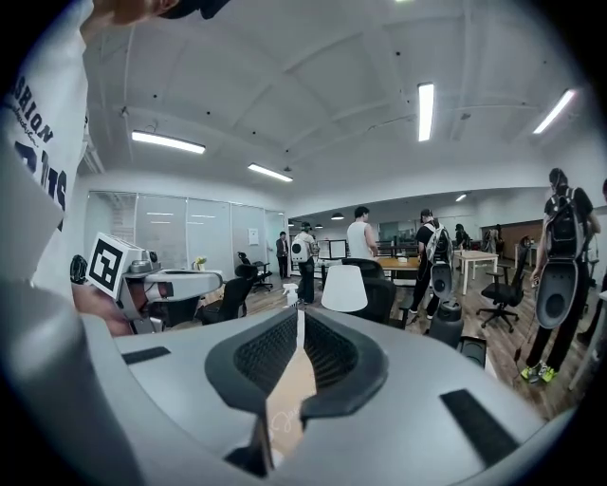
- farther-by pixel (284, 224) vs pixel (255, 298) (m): 1.90
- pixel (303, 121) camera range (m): 2.53
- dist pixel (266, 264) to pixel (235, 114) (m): 3.44
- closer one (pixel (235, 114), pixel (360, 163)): pixel (235, 114)
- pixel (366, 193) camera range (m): 3.43
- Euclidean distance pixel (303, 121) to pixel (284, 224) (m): 3.25
